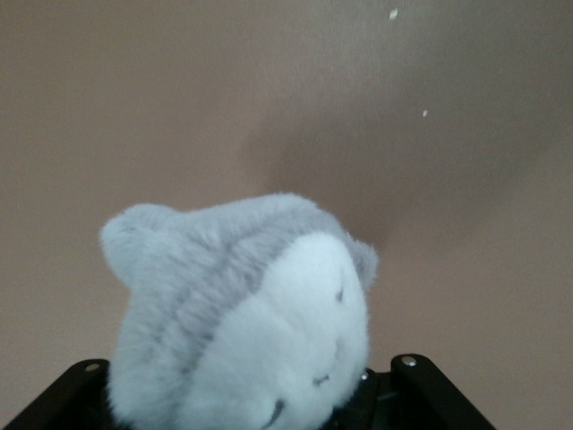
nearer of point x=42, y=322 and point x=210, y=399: point x=210, y=399
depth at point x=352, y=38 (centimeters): 20
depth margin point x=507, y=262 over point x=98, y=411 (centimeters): 11
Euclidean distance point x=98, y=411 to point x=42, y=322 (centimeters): 18
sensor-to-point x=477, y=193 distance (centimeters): 21
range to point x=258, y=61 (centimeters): 20
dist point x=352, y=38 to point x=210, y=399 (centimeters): 19
